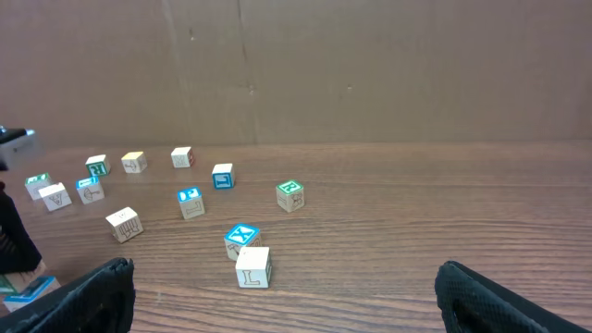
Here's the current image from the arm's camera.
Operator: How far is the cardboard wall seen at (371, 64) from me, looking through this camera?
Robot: 21.6in.
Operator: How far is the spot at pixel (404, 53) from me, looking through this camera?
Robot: 21.0in.
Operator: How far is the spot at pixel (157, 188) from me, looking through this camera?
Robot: 19.9in.
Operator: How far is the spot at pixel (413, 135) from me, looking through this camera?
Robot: 23.5in.
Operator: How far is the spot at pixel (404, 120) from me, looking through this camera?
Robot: 23.1in.
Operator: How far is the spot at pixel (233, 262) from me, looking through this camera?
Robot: 13.5in.
